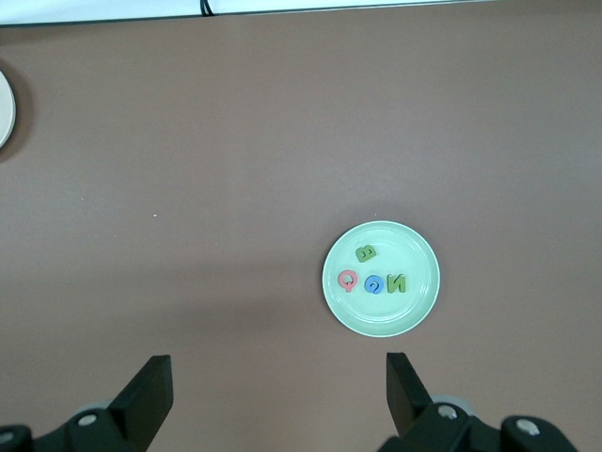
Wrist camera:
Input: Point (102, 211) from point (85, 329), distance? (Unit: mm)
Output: 215 mm
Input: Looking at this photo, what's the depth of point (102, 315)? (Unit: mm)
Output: 649 mm
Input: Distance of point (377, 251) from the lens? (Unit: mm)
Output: 629 mm
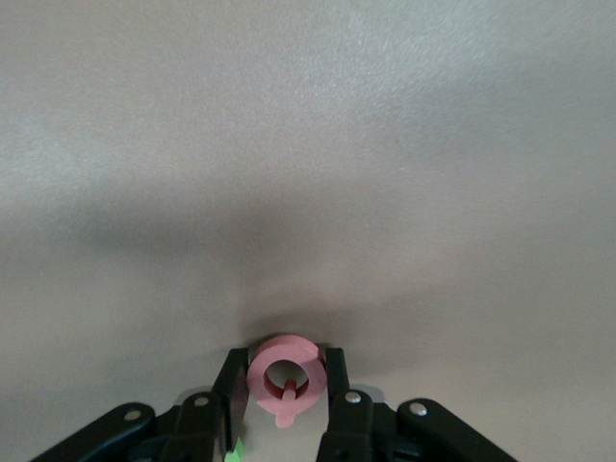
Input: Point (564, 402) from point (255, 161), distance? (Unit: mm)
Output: 181 mm
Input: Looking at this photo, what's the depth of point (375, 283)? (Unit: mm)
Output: 157 mm
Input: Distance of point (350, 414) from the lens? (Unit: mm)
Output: 108 mm
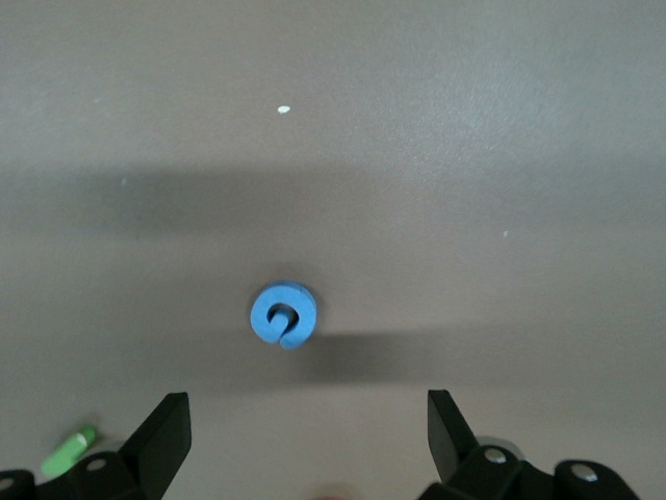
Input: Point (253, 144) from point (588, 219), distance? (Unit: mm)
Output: 164 mm
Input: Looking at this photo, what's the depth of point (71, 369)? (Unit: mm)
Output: 210 mm
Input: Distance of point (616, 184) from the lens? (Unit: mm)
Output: 190 mm
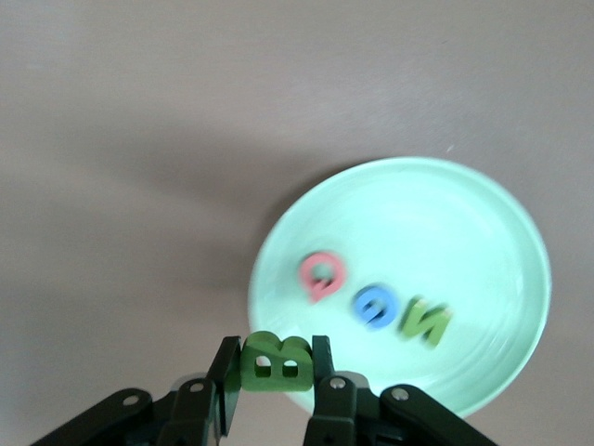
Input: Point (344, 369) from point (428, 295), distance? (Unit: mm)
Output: 83 mm
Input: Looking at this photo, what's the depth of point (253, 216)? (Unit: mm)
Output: 255 mm
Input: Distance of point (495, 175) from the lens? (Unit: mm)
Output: 244 mm
